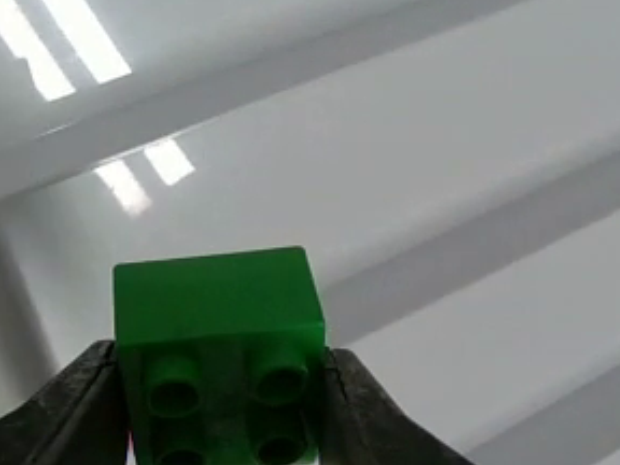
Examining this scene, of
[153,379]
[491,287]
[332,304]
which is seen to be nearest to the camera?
[153,379]

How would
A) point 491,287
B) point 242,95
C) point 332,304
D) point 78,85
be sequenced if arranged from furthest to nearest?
1. point 491,287
2. point 332,304
3. point 242,95
4. point 78,85

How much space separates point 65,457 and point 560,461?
0.279 m

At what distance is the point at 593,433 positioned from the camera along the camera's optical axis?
344mm

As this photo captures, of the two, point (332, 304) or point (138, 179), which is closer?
point (138, 179)

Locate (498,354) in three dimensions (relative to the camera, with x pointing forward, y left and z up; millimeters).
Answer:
(332, -73, -48)

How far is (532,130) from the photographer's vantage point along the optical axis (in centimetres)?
30.1

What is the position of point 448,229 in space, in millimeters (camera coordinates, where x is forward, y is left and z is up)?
(296, -47, 1)

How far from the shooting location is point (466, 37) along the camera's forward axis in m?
0.274

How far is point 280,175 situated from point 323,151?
0.016m

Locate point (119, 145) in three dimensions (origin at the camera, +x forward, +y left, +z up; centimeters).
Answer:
(21.8, 5.0, 2.2)

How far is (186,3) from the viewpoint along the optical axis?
22.2 cm

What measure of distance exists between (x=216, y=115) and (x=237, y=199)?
29 millimetres

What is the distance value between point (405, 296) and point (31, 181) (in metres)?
0.140

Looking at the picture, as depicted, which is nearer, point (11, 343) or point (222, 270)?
point (222, 270)

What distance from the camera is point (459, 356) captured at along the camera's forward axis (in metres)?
0.322

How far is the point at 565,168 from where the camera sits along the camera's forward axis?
1.034ft

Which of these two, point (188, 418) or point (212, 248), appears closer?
point (188, 418)

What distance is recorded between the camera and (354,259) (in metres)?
0.279

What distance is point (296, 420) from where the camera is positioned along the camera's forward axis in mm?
140

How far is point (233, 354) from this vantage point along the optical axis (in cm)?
13.0

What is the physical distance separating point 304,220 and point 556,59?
0.348 ft

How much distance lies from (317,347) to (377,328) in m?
0.161
